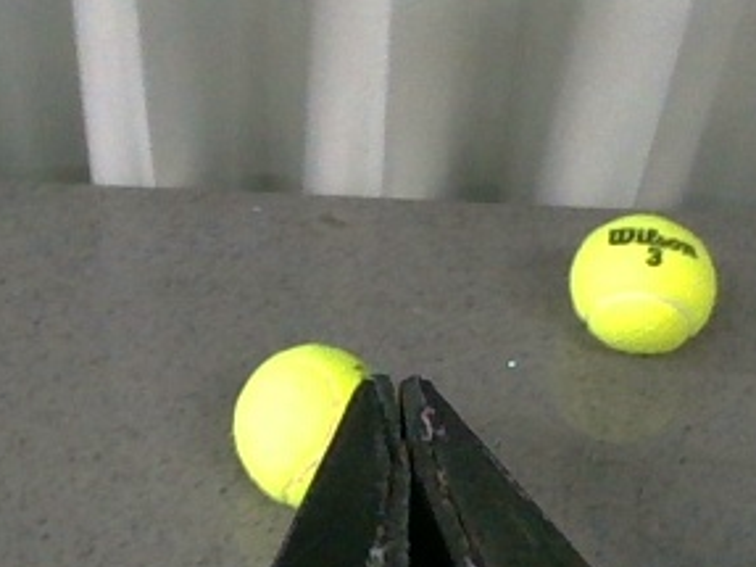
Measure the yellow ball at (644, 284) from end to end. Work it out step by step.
Actual size ≈ 6.8 cm
Endpoints: (570, 284), (715, 284)
Size in the image = 715 - 570 = 145 px
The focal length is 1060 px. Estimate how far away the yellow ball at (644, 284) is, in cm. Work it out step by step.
Depth = focal length × actual size / size in the image = 1060 × 6.8 / 145 = 49.7 cm
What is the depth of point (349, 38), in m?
0.582
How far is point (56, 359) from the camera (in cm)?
51.5
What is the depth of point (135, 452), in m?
0.468
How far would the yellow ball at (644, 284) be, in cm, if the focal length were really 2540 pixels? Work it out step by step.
Depth = focal length × actual size / size in the image = 2540 × 6.8 / 145 = 119.1 cm
